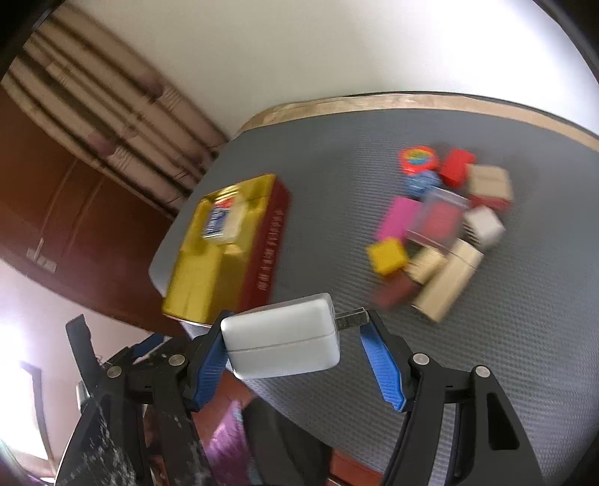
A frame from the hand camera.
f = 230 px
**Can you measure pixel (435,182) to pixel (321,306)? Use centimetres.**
23.3 cm

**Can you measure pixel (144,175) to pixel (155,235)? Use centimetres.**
29.0 cm

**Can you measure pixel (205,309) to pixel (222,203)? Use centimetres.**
18.6 cm

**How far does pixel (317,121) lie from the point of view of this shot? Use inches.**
17.8 in

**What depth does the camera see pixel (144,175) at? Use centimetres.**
72.3 cm

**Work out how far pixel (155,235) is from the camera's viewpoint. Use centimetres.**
89.8 cm

